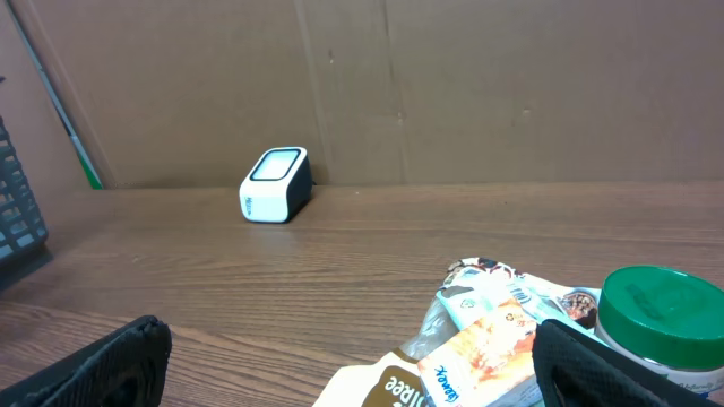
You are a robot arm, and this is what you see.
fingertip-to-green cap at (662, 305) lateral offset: Right by 18.1 cm
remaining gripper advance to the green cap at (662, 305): 10.2 cm
